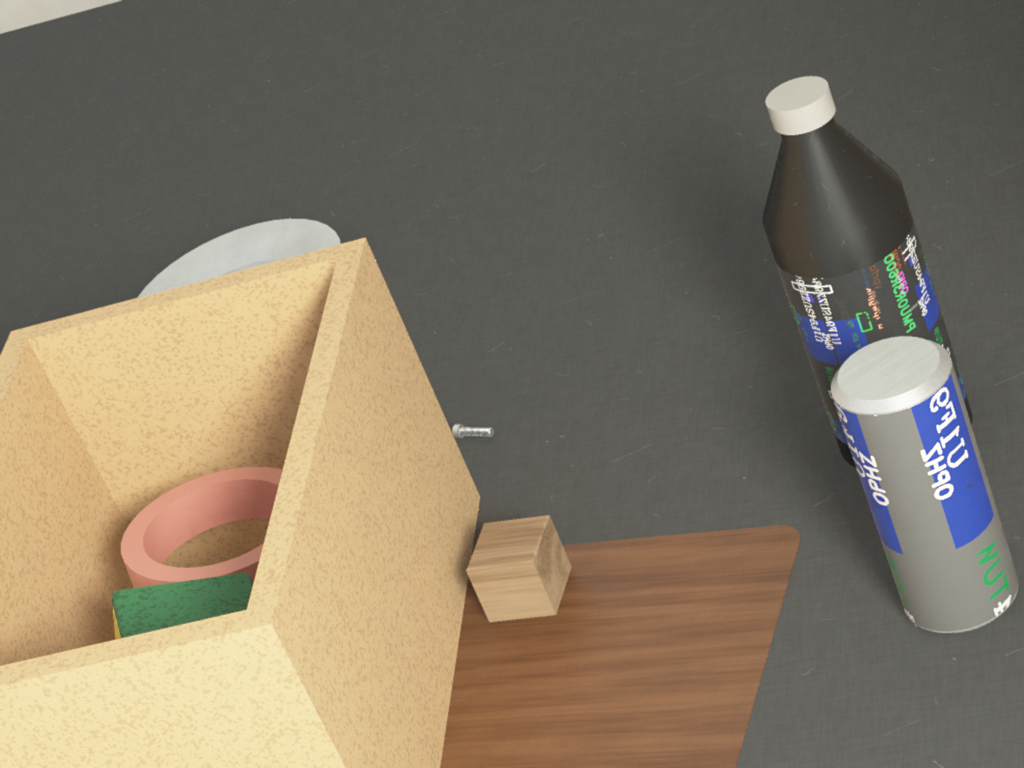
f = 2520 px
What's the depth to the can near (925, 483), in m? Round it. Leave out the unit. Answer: 1.1
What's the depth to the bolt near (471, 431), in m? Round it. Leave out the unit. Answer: 1.4
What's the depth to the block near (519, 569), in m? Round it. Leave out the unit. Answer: 1.2
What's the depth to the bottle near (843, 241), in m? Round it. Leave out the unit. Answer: 1.2
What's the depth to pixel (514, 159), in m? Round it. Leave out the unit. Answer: 1.7
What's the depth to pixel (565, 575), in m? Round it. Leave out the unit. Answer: 1.3
